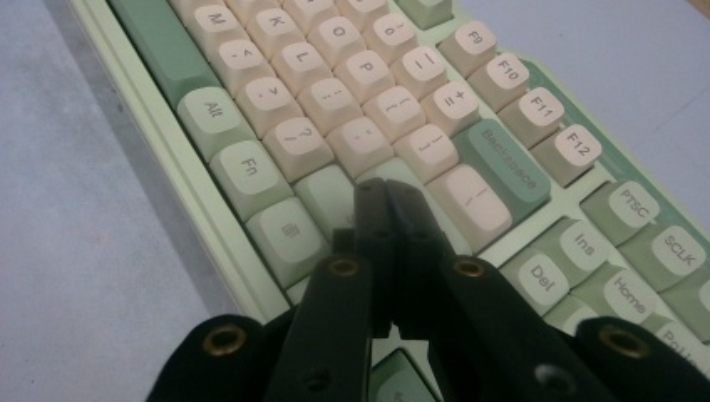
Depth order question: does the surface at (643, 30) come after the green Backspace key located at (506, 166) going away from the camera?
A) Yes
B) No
A
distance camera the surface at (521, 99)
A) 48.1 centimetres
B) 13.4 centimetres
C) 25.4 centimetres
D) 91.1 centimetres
B
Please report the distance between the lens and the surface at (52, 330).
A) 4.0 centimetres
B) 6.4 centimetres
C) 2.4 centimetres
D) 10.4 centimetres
D
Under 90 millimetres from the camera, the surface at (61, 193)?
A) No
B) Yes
A
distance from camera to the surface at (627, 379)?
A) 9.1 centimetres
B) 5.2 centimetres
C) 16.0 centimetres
B
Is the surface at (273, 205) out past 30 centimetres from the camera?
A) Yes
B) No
B
